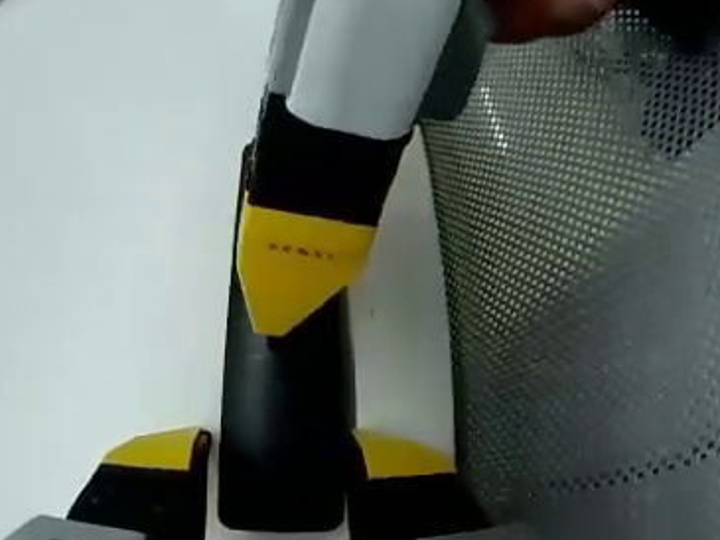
- Now determine: the surface at 444,249 or the surface at 429,393, which is farther from the camera?
A. the surface at 444,249
B. the surface at 429,393
- A. the surface at 444,249
- distance from camera to the surface at 320,249?
A. 7.9 centimeters
B. 12.8 centimeters
- A. 7.9 centimeters
- What distance is the surface at 158,150 from the camera at?
A. 38.5 centimeters
B. 83.7 centimeters
C. 17.7 centimeters
- C. 17.7 centimeters
- What depth does the camera see the surface at 377,308 at?
A. 15.6 centimeters
B. 9.6 centimeters
C. 25.2 centimeters
- A. 15.6 centimeters
- 6.8 centimeters: is the surface at 8,207 farther than that from the camera?
A. No
B. Yes
- B. Yes
